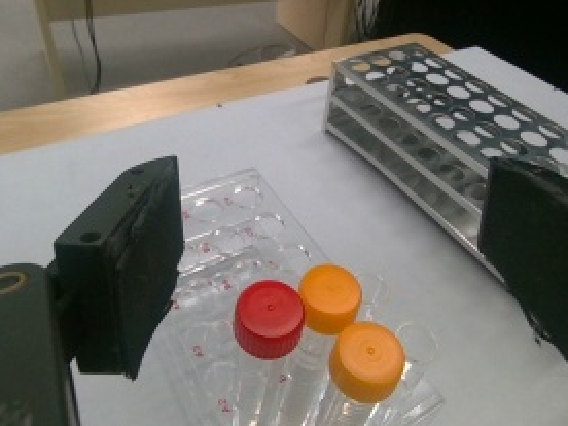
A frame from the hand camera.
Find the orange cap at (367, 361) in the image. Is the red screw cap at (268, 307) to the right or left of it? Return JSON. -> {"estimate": "left"}
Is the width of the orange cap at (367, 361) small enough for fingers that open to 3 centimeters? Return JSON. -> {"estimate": true}
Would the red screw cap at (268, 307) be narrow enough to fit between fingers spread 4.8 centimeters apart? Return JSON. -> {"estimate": true}
